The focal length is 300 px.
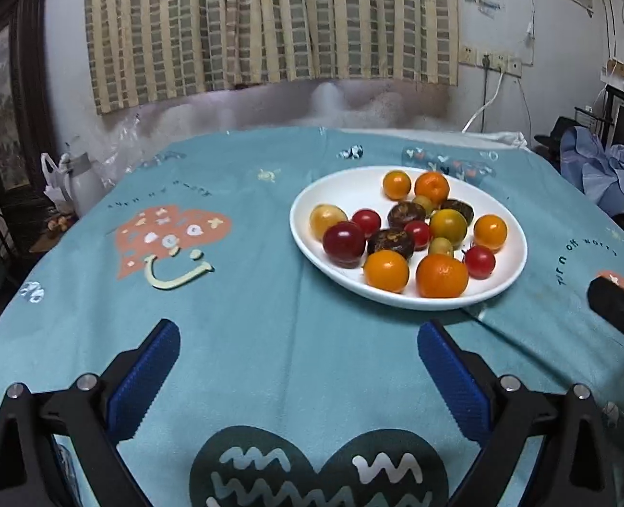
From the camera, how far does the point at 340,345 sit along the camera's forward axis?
0.700 ft

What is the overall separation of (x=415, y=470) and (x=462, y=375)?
10.9cm

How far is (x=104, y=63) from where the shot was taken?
801 millimetres

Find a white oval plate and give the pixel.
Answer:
(407, 295)

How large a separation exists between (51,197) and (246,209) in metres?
1.005

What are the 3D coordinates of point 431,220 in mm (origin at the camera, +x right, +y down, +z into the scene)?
(125, -33, 287)

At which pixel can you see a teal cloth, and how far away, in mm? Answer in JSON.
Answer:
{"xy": [250, 316], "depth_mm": 234}

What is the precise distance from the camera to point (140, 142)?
3.576ft

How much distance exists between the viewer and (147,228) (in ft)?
1.041

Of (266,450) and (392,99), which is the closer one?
(266,450)

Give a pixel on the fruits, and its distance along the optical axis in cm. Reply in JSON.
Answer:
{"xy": [408, 232], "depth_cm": 27.0}

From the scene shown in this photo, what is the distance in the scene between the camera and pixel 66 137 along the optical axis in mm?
1016

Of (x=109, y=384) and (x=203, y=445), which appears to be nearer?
(x=109, y=384)

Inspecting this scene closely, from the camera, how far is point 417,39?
0.756 meters

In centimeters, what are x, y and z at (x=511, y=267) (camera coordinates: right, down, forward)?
(19.0, 1.6, 23.4)

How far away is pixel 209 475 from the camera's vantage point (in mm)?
133

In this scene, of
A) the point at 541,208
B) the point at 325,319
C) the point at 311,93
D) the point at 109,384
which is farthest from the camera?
the point at 311,93

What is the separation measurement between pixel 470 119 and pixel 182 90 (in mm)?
1137

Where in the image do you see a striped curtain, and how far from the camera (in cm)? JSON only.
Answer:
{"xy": [274, 9], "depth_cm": 68.9}

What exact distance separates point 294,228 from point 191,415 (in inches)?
7.32

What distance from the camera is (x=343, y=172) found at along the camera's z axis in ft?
1.253
